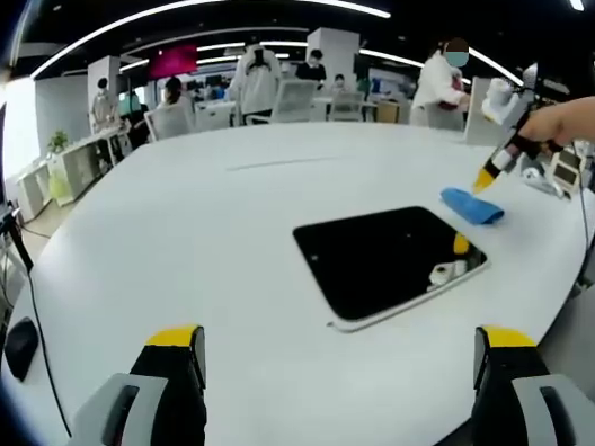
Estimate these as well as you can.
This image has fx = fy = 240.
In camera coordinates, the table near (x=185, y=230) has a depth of 0.329 m.
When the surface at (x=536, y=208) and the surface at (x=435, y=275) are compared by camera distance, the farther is the surface at (x=536, y=208).
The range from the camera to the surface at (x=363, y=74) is 3.569 m.
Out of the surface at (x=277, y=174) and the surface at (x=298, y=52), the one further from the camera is the surface at (x=298, y=52).
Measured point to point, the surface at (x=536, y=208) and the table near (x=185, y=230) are 0.772 m apart.
